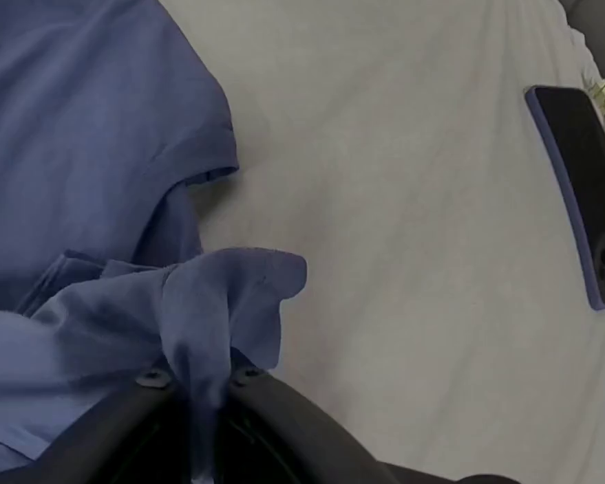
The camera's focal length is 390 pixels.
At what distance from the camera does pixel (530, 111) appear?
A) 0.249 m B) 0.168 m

A) 0.249 m

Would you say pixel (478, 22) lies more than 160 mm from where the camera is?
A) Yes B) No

A) Yes

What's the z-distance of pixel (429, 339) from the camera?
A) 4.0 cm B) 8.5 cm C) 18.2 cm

C) 18.2 cm

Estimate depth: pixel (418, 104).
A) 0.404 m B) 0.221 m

B) 0.221 m

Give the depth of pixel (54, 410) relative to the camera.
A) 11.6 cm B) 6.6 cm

A) 11.6 cm

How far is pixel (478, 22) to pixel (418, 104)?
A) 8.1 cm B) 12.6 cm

B) 12.6 cm

